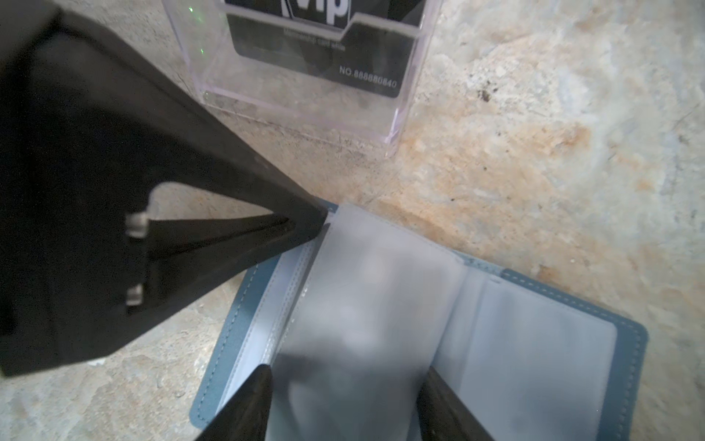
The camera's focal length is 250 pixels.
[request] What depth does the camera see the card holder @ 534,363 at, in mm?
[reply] 94 millimeters.
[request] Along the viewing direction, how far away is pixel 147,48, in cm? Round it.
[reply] 14 centimeters.
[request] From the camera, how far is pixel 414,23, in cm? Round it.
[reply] 9 centimeters.
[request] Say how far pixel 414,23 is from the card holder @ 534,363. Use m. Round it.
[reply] 0.13 meters.
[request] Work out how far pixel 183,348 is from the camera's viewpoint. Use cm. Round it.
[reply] 11 centimeters.
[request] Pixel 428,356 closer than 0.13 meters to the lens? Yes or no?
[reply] Yes.
